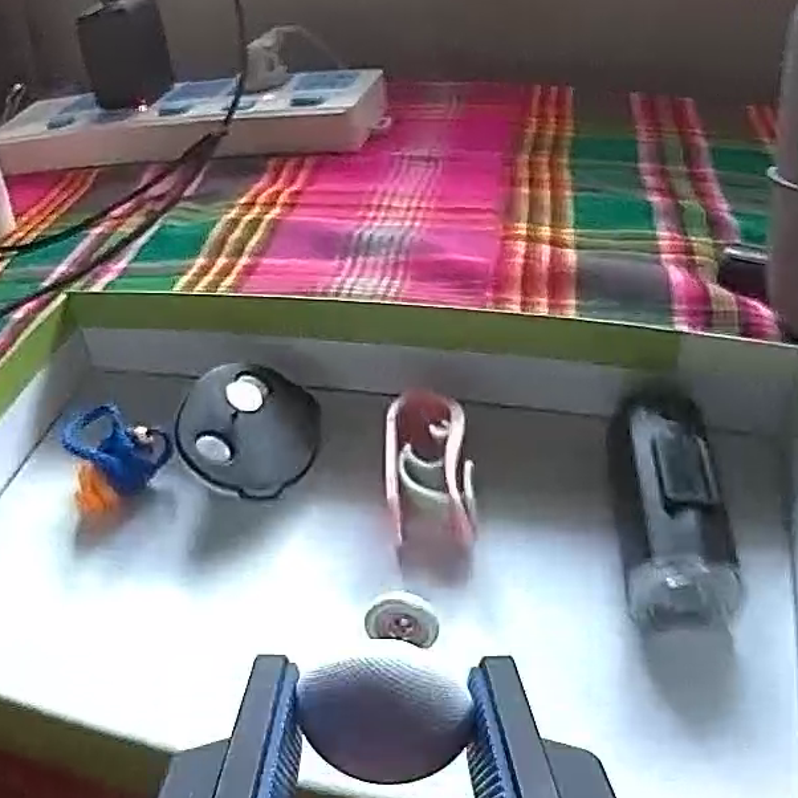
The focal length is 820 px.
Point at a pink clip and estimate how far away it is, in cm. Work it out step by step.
Pixel: (428, 475)
Opposite edges: (385, 474), (472, 467)
Apparent span = sqrt((472 - 385)**2 + (474 - 467)**2) = 87 px
Physical span ~ 2.3 cm
Distance from the camera = focal length * physical span / apparent span = 820 * 2.3 / 87 = 21.7 cm
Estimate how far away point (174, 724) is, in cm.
18.3
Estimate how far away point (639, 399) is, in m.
0.217
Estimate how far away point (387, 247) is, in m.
0.326
